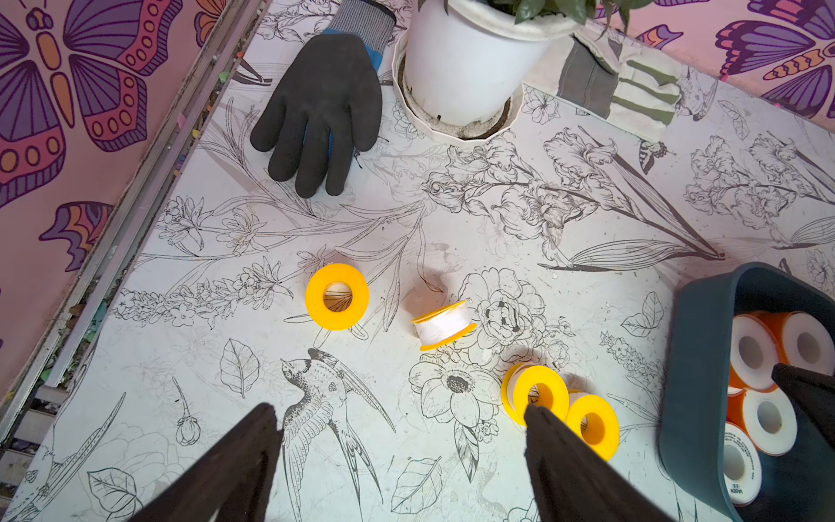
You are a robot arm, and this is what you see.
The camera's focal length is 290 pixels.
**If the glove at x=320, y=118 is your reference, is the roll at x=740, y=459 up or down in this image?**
down

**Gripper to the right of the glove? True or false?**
true

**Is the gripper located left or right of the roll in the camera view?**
left

